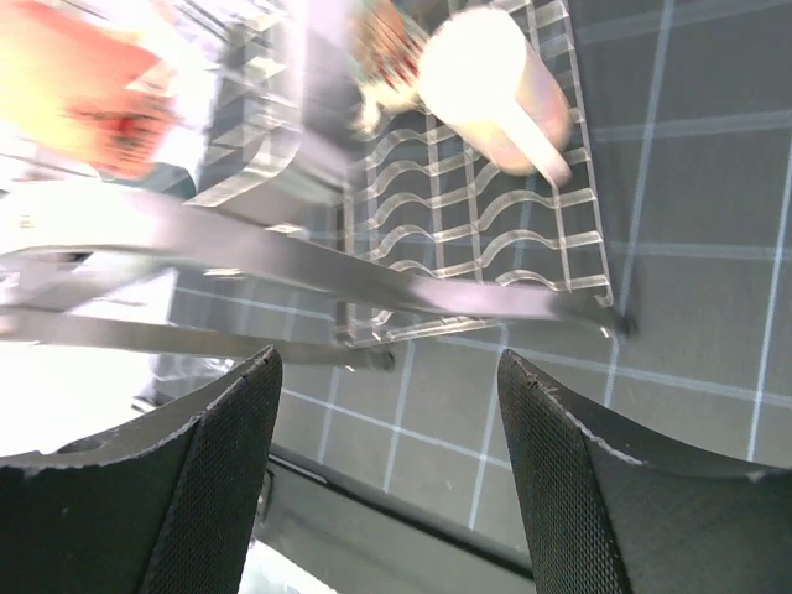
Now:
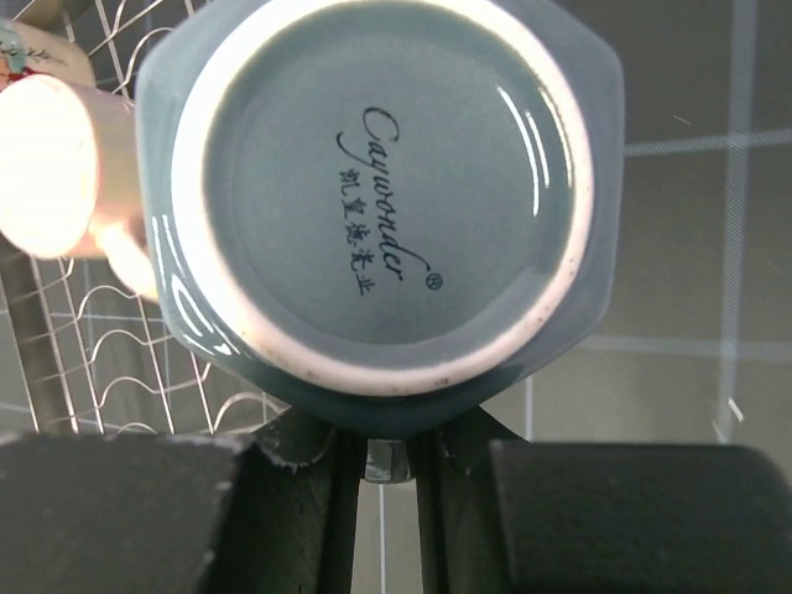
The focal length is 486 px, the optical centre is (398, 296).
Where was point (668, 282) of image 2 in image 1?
out of view
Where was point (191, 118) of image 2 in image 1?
out of view
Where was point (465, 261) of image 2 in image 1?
out of view
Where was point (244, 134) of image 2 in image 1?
out of view
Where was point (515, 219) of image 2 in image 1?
out of view
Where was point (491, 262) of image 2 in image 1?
out of view
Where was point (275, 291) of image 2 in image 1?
out of view
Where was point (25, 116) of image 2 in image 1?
[474, 35]
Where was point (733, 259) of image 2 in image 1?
out of view
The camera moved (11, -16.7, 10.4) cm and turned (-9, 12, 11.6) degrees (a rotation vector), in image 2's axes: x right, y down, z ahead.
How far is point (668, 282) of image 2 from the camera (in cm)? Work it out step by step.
Match in image 1: out of view, so can't triangulate
Depth by eye ≈ 26.5 cm
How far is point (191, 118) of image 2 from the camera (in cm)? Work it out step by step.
Match in image 1: out of view, so can't triangulate
Depth by eye ≈ 7.0 cm
